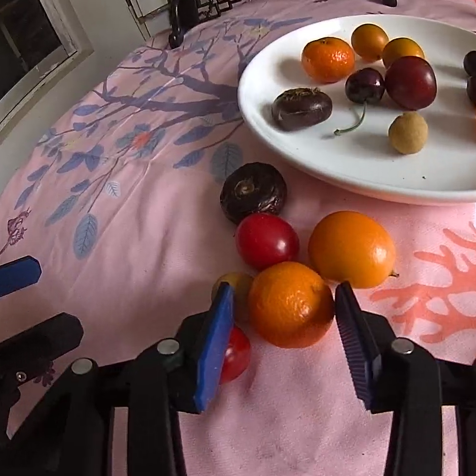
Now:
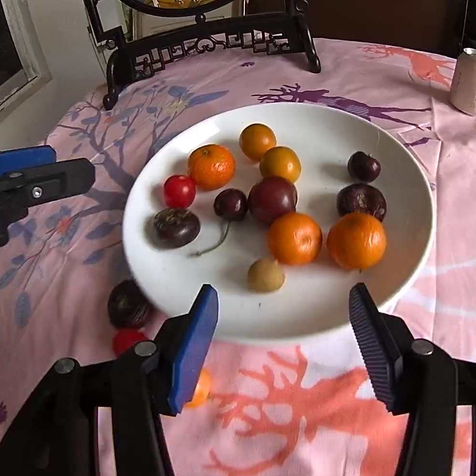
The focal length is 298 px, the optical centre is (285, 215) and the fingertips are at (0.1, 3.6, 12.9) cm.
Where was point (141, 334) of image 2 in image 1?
[279, 219]
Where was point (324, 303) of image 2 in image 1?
out of view
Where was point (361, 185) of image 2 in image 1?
out of view
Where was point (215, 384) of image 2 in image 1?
[388, 277]
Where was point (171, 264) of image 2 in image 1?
[304, 145]
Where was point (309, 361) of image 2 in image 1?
out of view
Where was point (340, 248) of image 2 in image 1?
out of view
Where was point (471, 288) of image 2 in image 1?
out of view
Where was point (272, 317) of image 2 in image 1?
[442, 187]
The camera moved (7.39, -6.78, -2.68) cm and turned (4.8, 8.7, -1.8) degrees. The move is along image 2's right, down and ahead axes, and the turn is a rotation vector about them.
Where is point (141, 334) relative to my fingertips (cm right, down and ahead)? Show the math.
Match in image 1: (279, 219)
Lens distortion: too large to triangulate
Depth ≈ 17.6 cm
Right of the camera ≈ -9.9 cm
Down from the camera ≈ 8.2 cm
Offset = (right, down, depth) - fingertips = (-9.9, 8.2, 17.6) - (0.1, 3.6, 12.9) = (-10.0, 4.6, 4.7) cm
Between the fingers? no
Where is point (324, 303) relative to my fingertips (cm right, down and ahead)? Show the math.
Match in image 1: out of view, so can't triangulate
Depth ≈ 19.6 cm
Right of the camera ≈ 2.6 cm
Down from the camera ≈ 6.0 cm
Offset = (right, down, depth) - fingertips = (2.6, 6.0, 19.6) - (0.1, 3.6, 12.9) = (2.5, 2.4, 6.7) cm
Between the fingers? no
